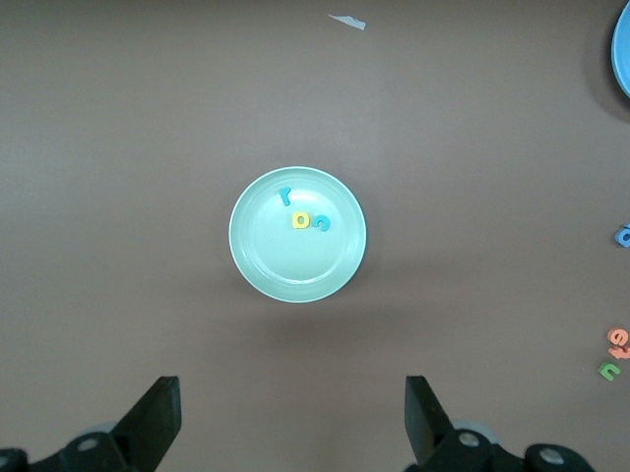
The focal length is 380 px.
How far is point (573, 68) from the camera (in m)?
0.538
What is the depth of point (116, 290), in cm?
59.3
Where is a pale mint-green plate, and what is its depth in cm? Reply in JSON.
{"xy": [298, 265], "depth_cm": 57.3}
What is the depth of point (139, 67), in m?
0.553
